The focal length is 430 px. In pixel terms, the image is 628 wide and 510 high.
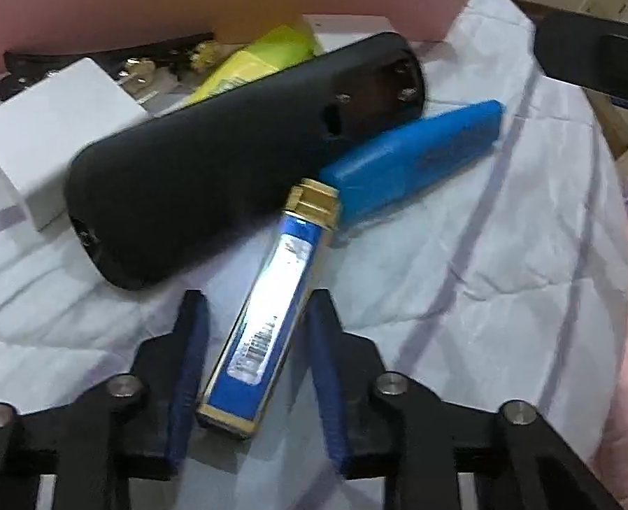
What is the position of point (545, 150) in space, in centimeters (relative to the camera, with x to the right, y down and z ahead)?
(13.0, -5.2, 20.9)

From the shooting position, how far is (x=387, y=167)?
5.63 inches

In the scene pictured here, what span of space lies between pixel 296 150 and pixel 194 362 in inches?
2.91

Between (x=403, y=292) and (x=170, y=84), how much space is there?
0.118 metres

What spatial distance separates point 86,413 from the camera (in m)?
0.067

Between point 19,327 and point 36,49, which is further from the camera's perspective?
point 36,49

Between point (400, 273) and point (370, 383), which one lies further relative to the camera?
point (400, 273)

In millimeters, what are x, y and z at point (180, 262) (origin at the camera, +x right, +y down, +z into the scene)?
(-38, 3, 120)

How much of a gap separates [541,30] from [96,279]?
143 millimetres

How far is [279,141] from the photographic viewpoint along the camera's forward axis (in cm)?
13.1

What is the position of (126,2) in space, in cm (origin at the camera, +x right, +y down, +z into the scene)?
(-7.0, -9.6, 13.2)

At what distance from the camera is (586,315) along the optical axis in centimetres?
16.7

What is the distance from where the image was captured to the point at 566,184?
0.664ft

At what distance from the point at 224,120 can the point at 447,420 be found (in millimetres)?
99

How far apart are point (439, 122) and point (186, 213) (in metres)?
0.101

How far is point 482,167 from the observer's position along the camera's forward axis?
185 millimetres

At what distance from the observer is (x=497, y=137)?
0.183m

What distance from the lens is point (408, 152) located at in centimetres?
14.6

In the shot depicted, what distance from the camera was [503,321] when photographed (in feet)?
0.500

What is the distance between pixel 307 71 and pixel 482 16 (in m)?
0.206

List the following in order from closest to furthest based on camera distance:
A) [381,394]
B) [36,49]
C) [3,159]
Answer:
1. [381,394]
2. [3,159]
3. [36,49]

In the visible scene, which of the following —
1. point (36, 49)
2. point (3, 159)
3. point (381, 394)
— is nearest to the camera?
point (381, 394)
